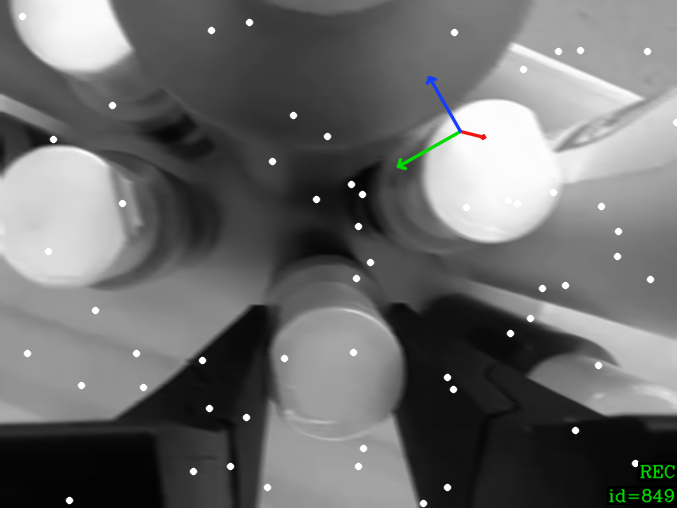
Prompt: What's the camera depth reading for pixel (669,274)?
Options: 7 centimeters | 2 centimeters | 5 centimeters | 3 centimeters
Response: 7 centimeters

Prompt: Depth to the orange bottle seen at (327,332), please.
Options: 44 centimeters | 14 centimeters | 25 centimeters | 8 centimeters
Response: 8 centimeters

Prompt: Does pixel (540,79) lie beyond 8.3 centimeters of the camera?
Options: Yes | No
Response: Yes

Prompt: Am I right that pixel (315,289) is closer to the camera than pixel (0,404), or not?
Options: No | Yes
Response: Yes

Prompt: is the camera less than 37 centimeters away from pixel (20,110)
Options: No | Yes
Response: Yes

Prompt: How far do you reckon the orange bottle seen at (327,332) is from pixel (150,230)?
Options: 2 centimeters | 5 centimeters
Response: 5 centimeters

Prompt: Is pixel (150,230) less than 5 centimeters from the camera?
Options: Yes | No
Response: No

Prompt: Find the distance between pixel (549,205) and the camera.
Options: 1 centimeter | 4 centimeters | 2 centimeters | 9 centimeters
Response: 9 centimeters

